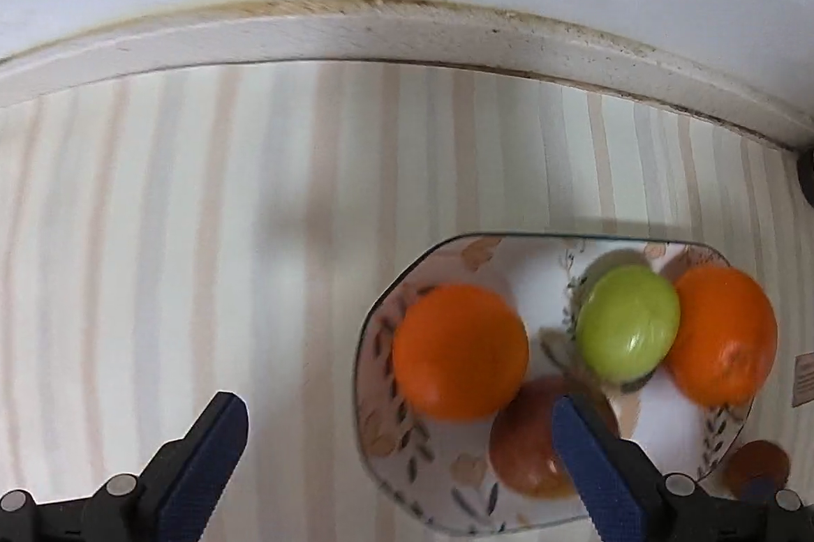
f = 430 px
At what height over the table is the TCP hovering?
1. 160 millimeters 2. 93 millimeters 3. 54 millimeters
2. 93 millimeters
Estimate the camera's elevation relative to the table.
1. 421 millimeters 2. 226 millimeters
2. 226 millimeters
